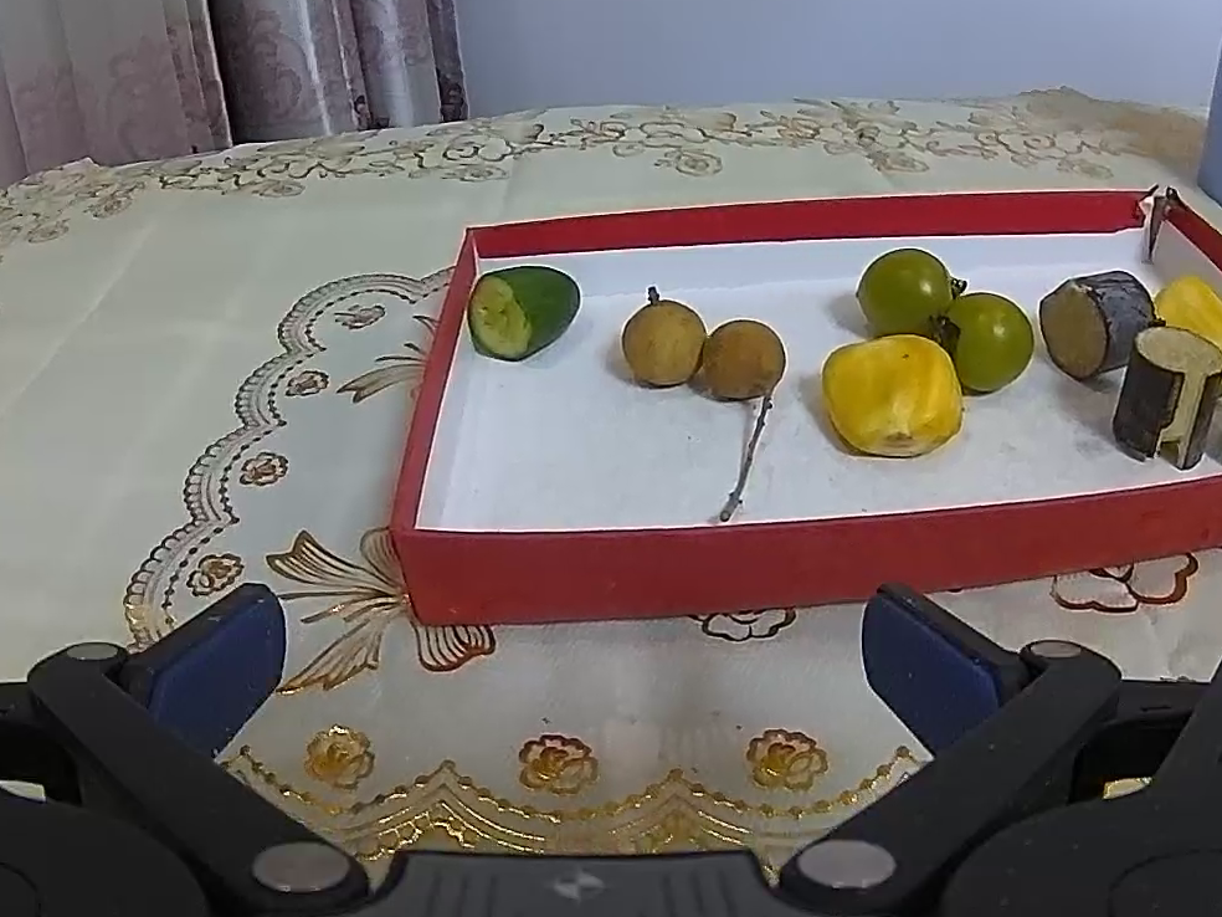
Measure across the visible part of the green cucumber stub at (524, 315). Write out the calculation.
Physical size ≈ 3.4 cm
Endpoints: (524, 266), (524, 359)
Size in pixels = 359 - 266 = 93 px
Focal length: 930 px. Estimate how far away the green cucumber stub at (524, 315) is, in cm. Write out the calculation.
Distance from the camera = focal length · physical size / size in pixels = 930 · 3.4 / 93 = 34.0 cm
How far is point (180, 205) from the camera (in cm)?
52.3
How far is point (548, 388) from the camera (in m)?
0.330
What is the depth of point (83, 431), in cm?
33.2
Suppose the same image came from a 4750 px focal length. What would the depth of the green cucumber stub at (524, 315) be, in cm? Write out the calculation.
Distance from the camera = focal length · physical size / size in pixels = 4750 · 3.4 / 93 = 173.7 cm
